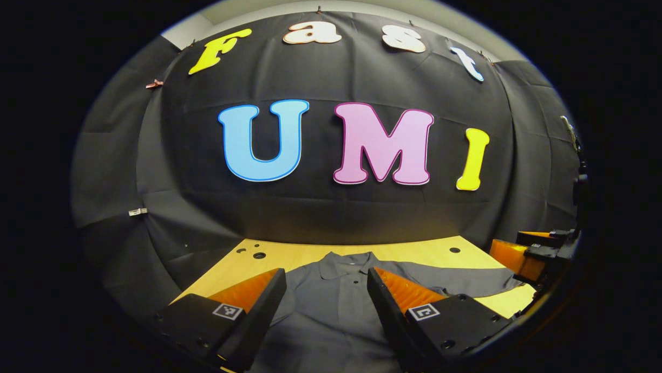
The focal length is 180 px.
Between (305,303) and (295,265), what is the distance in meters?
0.203

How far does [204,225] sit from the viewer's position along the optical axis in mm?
648

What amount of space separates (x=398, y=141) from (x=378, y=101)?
0.172 m

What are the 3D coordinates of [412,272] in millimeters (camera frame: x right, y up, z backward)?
(271, -317, -462)

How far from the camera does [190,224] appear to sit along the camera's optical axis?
601 mm

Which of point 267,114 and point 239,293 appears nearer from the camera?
point 239,293

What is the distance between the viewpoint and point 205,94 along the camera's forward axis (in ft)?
1.605

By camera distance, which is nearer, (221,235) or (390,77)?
(390,77)

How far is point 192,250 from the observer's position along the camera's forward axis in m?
0.585

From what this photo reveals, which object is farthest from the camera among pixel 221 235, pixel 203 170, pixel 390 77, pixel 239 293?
pixel 221 235

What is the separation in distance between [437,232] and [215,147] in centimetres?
103.1

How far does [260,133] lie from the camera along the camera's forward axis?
1.783 ft

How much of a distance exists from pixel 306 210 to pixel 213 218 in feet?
1.512

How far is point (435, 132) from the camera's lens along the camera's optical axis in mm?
529

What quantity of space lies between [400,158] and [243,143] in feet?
1.823

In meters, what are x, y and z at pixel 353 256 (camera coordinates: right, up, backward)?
(0.085, -0.298, -0.605)

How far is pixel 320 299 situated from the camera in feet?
1.231

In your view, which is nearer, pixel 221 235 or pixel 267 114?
pixel 267 114

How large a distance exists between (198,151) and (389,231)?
34.89 inches

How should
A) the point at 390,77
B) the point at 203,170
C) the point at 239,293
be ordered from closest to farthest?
1. the point at 239,293
2. the point at 390,77
3. the point at 203,170

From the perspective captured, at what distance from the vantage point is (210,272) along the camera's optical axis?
0.438m

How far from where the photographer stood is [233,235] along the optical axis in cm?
72.1
